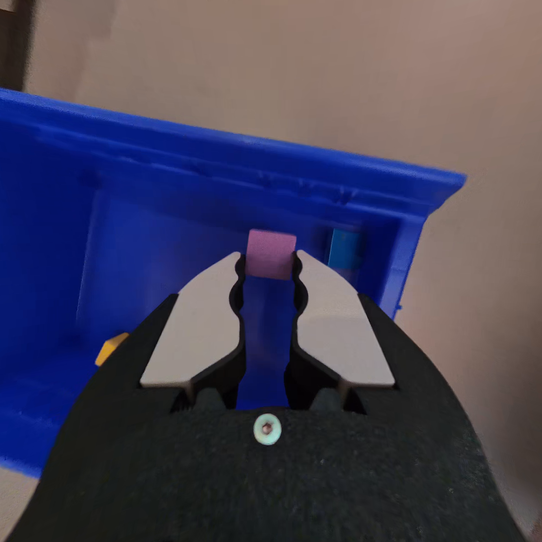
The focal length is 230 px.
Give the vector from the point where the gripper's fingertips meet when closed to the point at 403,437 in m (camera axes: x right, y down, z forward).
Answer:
(0.030, 0.045, -0.095)

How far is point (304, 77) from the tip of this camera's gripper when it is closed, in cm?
16.6

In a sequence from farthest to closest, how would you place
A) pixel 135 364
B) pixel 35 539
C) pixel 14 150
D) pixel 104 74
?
pixel 104 74 > pixel 14 150 > pixel 135 364 > pixel 35 539

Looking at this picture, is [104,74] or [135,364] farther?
[104,74]

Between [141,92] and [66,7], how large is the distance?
105mm

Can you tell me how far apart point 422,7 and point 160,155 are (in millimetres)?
235

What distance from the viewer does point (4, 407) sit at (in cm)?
16.3

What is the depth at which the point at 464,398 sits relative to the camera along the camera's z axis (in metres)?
0.20

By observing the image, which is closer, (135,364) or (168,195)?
(135,364)

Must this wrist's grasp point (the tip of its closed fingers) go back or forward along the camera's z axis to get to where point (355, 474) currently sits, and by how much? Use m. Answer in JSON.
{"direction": "back", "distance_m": 0.101}

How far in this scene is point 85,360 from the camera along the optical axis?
8.69 inches

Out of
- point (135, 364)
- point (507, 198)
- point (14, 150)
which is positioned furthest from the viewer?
point (507, 198)

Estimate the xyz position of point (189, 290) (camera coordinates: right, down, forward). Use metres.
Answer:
(-0.034, 0.008, 0.095)

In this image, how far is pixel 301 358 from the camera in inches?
2.73

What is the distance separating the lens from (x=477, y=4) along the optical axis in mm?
175

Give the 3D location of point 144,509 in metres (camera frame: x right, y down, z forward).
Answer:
(-0.022, 0.041, 0.039)

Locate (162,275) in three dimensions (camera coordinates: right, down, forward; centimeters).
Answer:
(-10.6, 0.4, 22.2)

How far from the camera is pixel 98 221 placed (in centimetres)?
22.5

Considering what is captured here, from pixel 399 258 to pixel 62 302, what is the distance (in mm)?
295

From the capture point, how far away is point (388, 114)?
189mm

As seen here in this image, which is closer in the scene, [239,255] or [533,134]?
[239,255]

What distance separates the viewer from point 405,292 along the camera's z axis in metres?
0.20

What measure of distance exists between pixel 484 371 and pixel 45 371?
0.38 metres

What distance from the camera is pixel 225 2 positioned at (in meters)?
0.20

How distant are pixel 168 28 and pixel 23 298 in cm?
26.3

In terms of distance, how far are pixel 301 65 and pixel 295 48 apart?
0.01 metres

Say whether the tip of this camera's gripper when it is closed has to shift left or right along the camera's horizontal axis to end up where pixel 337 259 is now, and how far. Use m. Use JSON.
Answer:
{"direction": "right", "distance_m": 0.056}
